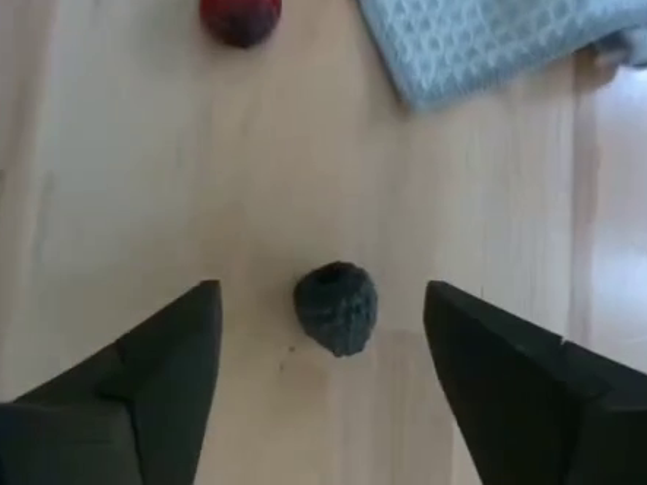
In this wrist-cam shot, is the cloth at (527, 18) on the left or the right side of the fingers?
right
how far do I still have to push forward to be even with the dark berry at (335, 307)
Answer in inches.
0.9
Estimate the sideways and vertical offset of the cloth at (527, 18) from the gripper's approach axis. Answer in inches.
right 2.9; up 2.5
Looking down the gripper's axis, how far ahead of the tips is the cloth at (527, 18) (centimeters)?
8.7
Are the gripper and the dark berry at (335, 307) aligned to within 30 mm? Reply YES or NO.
YES
